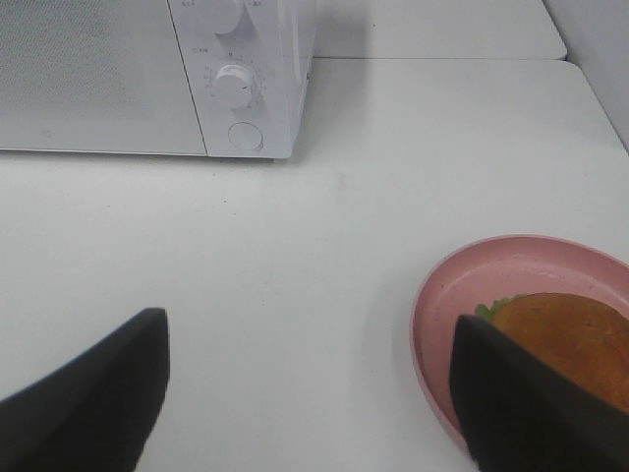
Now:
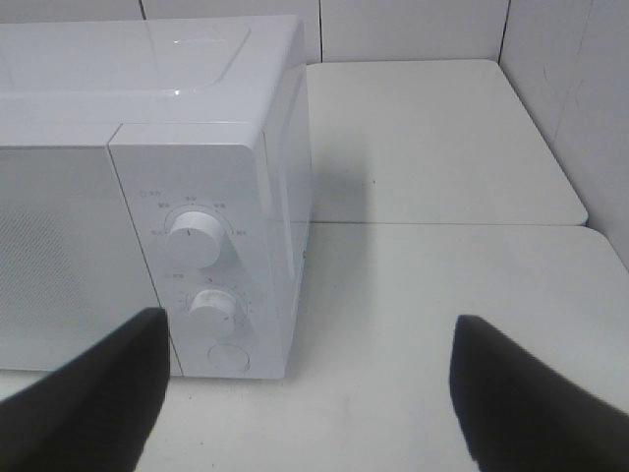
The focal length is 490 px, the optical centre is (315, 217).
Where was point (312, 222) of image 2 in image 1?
[315, 57]
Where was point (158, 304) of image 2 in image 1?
[187, 81]
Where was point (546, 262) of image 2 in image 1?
[523, 85]
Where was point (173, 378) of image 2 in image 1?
[198, 163]
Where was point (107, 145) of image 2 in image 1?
out of view
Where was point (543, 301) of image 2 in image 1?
[514, 112]
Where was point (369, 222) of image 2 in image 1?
[367, 58]
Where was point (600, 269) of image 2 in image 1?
[568, 90]
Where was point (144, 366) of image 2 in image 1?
on the gripper
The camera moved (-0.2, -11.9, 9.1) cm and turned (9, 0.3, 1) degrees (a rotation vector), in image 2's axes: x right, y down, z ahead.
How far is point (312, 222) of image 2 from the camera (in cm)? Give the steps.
Match in image 1: (315, 57)
Lens distortion: small
Without the rotation = (315, 57) rotated by (-9, -0.3, -1) degrees = (310, 139)
Disparity in y = 139 - 222 = -83 px
Pixels from centre = 139 - 217 = -78 px
Depth = (focal length · move down - pixels from centre · move ahead) / disparity = (490 · (-11.9) - (-78) · 9.1) / (-83) = (-5831 - (-709.8)) / (-83) = -5121.2 / (-83) = 61.7 cm
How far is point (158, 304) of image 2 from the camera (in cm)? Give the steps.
Match in image 1: (187, 81)
Lens distortion: small
Without the rotation = (187, 81) rotated by (-9, -0.3, -1) degrees = (186, 163)
Disparity in y = 163 - 304 = -141 px
Pixels from centre = 163 - 217 = -54 px
Depth = (focal length · move down - pixels from centre · move ahead) / disparity = (490 · (-11.9) - (-54) · 9.1) / (-141) = (-5831 - (-491.4)) / (-141) = -5339.6 / (-141) = 37.9 cm
